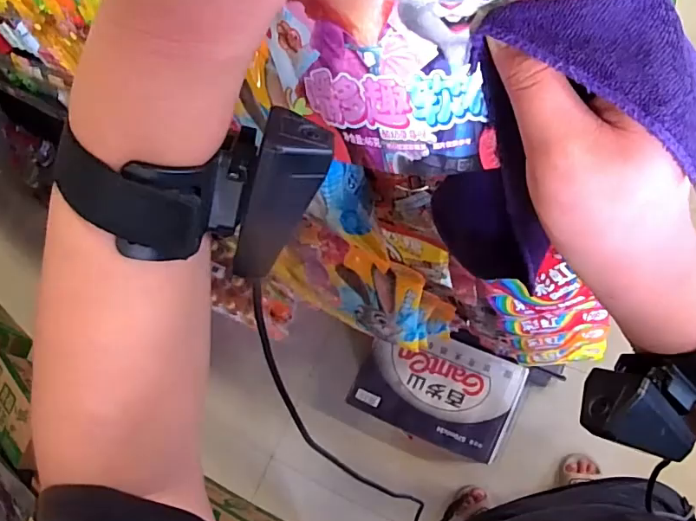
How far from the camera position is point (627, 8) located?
14.7cm

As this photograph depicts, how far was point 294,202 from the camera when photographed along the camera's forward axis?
0.676 feet

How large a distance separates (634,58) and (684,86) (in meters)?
0.020

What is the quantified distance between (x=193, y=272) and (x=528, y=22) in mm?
162

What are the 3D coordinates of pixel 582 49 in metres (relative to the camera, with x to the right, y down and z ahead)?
(0.078, -0.072, 0.157)

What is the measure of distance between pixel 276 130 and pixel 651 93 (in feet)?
0.443

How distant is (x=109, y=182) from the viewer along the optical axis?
0.162 meters

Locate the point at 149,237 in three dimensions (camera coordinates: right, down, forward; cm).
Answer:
(-6.9, -0.6, 17.5)

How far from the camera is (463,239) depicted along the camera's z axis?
0.987 feet

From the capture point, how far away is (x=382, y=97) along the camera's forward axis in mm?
208

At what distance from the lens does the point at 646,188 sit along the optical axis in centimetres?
15.9

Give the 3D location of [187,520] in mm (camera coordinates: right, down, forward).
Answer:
(-87, 131, 238)

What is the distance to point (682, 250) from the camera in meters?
0.171

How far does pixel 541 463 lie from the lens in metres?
1.248

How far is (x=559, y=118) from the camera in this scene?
0.534ft
